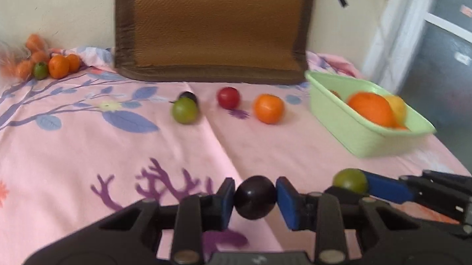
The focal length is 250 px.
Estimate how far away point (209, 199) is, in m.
0.107
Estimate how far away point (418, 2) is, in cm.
47.2
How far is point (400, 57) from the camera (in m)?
0.552
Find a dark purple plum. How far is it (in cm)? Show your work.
Location: (255, 202)
Edge pixels: (239, 214), (271, 181)
Span in pixels = √((271 − 239)² + (214 − 181)²) = 46 px
Physical span ≈ 2.7 cm
Depth = focal length × physical span ÷ span in pixels = 250 × 2.7 ÷ 46 = 14.7 cm
